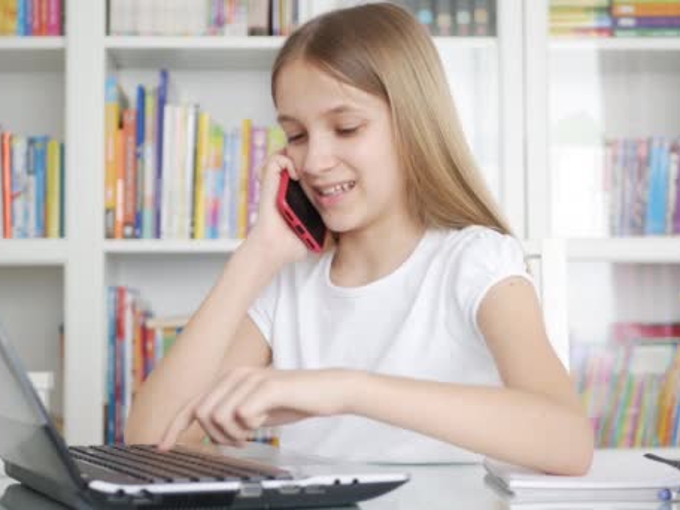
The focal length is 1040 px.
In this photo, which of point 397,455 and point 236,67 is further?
point 236,67

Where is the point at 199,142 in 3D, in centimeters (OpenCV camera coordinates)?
(-32, -26, 236)

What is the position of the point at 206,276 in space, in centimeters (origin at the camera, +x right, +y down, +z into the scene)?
(-33, 5, 256)

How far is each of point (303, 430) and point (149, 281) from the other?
4.14 feet

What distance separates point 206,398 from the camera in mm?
767

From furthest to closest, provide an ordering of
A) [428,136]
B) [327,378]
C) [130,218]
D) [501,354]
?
[130,218]
[428,136]
[501,354]
[327,378]

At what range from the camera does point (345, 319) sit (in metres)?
1.46

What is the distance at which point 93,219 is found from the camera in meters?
2.28

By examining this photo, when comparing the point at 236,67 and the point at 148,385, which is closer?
the point at 148,385

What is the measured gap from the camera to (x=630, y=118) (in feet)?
7.89

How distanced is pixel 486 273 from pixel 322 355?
0.31 m

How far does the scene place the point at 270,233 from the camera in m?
1.42

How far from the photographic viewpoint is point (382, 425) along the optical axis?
4.29 ft

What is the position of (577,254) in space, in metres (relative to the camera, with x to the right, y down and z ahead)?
(0.53, 0.00, 2.31)

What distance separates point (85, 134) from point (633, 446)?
4.57ft

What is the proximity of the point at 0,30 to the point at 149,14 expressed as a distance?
0.34 m

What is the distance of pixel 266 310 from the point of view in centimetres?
154

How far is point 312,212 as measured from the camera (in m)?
1.46

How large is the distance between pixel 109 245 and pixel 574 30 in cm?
115

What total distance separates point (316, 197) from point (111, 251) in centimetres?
100

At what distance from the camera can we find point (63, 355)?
249 centimetres

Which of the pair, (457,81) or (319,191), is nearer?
(319,191)

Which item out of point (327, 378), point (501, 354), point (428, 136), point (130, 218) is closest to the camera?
point (327, 378)
